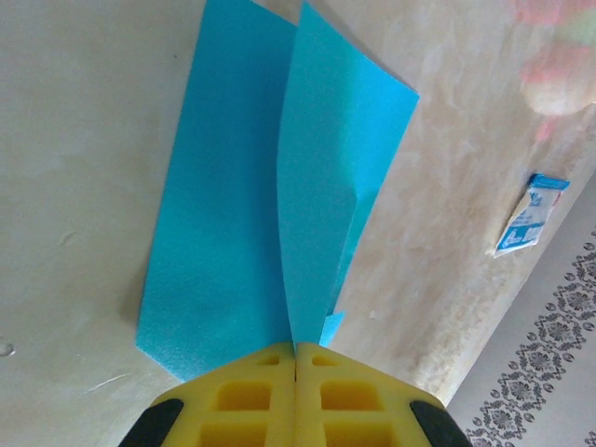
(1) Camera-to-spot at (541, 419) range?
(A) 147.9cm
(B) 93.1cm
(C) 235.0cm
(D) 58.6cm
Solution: D
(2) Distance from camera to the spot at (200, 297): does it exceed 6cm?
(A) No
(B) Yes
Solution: B
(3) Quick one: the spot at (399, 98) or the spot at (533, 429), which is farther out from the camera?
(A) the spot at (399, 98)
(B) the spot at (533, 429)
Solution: B
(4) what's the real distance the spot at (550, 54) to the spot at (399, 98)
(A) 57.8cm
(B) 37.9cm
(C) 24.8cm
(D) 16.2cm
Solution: D
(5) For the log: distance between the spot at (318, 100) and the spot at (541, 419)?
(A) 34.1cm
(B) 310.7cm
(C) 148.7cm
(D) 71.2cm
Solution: D
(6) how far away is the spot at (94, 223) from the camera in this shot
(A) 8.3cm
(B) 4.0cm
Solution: A
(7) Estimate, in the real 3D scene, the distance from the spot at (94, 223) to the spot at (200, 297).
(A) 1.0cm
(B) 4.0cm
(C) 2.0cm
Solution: B
